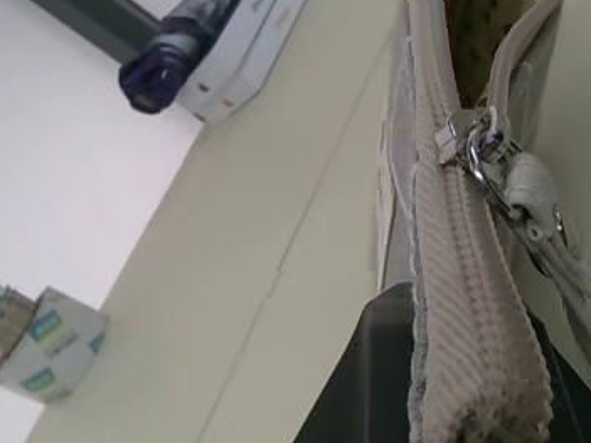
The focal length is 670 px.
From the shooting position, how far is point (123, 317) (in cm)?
57.3

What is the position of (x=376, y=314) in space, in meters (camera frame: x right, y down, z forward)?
(0.009, 0.011, 0.076)

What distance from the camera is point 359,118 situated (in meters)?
0.37

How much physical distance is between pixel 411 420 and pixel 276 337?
0.24 m

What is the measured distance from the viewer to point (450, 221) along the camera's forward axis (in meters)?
0.07

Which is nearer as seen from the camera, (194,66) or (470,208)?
(470,208)

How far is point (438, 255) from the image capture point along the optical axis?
0.07 m

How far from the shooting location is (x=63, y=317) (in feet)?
1.90

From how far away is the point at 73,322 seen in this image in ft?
1.90

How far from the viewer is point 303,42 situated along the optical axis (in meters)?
0.57

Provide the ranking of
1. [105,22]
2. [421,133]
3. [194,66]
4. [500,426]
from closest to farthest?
[500,426]
[421,133]
[194,66]
[105,22]

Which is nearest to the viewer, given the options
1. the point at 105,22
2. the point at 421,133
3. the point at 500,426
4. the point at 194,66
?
the point at 500,426

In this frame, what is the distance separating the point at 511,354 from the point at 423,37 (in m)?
0.06

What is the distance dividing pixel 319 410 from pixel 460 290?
0.064 ft

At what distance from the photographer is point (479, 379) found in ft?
0.19

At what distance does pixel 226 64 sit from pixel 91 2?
0.46m

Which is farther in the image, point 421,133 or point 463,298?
point 421,133

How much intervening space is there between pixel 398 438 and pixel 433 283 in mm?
15

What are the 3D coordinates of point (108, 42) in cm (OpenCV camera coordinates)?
(-26.5, -25.6, 100.2)

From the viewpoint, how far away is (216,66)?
1.960 feet

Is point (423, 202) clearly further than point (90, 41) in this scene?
No

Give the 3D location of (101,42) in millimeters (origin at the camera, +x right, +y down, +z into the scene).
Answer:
(-276, -257, 1008)
